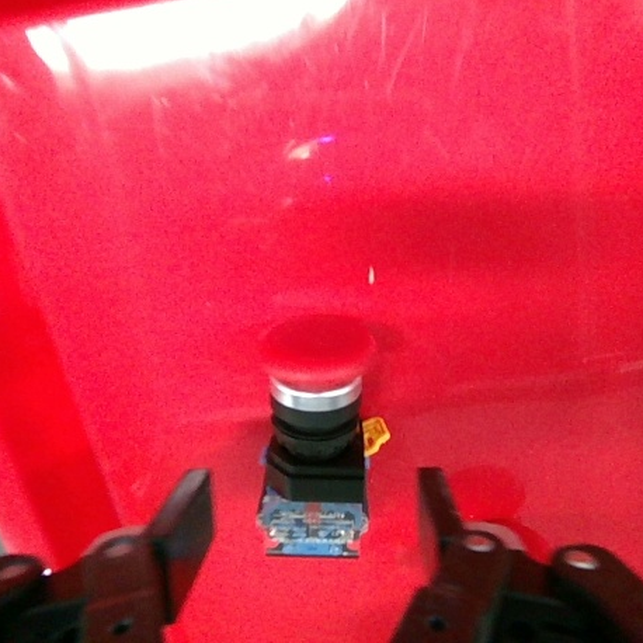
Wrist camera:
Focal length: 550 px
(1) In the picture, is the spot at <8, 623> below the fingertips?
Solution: yes
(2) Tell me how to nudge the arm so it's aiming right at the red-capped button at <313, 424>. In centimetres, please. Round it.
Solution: left: 0; up: 3
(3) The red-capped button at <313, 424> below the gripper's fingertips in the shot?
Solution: no
